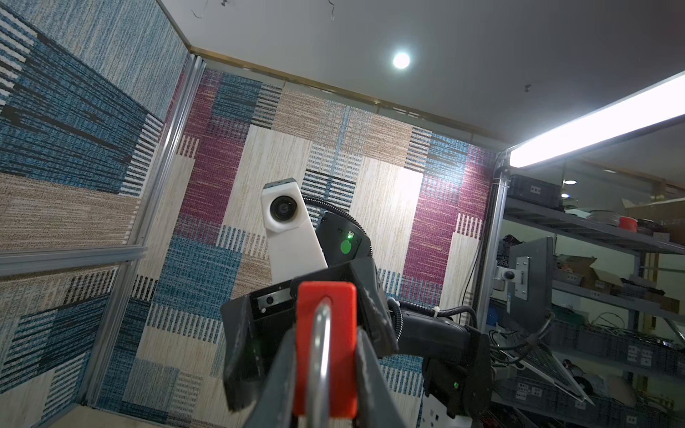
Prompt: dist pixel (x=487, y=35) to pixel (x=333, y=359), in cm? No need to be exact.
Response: 186 centimetres

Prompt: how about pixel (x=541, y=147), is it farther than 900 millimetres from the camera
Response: no

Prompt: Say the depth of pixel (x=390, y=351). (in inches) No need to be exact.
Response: 5 inches

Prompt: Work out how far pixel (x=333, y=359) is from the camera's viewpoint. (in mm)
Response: 74 millimetres

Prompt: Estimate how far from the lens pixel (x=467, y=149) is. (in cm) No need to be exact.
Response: 79 centimetres

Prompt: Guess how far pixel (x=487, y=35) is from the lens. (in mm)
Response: 1373 millimetres

